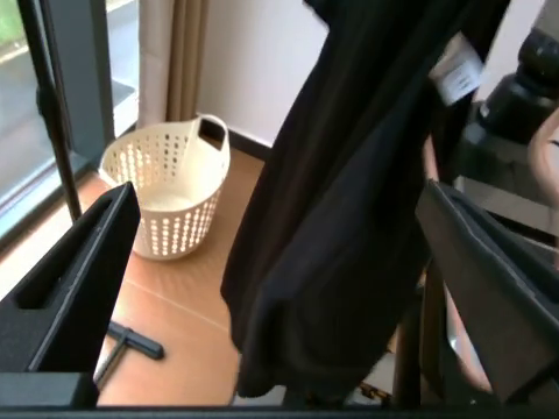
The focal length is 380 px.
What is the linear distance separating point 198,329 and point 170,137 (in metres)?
0.666

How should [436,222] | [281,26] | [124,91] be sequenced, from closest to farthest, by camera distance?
[436,222] < [281,26] < [124,91]

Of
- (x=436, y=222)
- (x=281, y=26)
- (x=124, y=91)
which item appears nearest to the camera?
(x=436, y=222)

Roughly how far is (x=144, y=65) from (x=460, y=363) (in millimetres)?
1257

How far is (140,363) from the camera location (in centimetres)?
108.2

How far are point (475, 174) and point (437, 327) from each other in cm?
23.5

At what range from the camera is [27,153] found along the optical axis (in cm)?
124.8

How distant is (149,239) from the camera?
118.6 centimetres

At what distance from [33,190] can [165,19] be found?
2.507 feet

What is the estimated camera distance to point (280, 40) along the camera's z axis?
1.358 metres

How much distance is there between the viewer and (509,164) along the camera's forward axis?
1.824ft

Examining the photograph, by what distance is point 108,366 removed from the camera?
104.5 cm

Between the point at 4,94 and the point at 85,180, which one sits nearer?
the point at 4,94

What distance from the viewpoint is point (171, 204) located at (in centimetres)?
143.7

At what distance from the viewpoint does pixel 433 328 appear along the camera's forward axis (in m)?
0.394

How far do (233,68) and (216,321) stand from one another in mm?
968

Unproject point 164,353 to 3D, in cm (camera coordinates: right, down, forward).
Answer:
(-35.0, 43.7, 112.2)

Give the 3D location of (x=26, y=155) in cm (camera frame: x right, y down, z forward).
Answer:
(-88.4, -19.0, 124.8)

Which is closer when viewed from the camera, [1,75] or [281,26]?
[1,75]

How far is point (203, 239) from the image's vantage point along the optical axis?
4.685ft

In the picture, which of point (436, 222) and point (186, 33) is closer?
point (436, 222)

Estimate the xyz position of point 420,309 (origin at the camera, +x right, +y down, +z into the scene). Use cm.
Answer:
(17.6, 12.5, 48.5)

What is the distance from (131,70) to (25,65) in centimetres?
58.7
